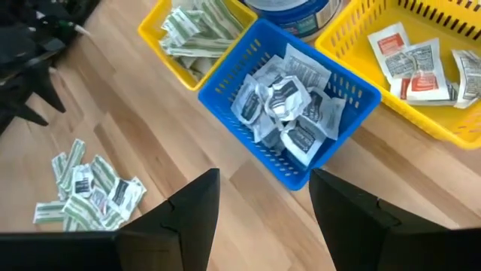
What's the along-axis gap between the gripper tips and the slotted blue bin located at 263,44?
A) 206 millimetres B) 855 millimetres C) 101 millimetres D) 420 millimetres
A
Tell me the sideways distance I'd have to cover to line up with the white packet located at 303,67.
A) 49 millimetres right B) 49 millimetres left
A
how about the slotted blue bin located at 263,44, up or down from the gripper axis in the gripper cam?
A) up B) down
A
